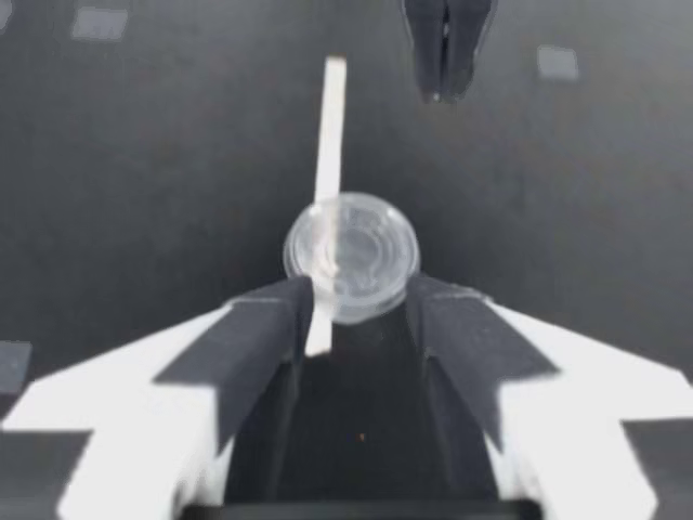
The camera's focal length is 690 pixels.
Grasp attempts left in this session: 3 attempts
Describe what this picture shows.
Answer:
A clear round plastic object and a thin white strip lie on a dark surface, with black and white gripper fingers in the foreground.
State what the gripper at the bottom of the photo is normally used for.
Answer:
It is used for grasping and holding objects.
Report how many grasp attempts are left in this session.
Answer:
3 attempts
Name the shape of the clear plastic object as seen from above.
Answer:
Round
Who's farther from the camera here, the spot at pixel (x=329, y=376) or the spot at pixel (x=272, y=96)? Return JSON.
Answer:
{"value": "spot at pixel (x=272, y=96)"}
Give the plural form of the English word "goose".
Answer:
Geese
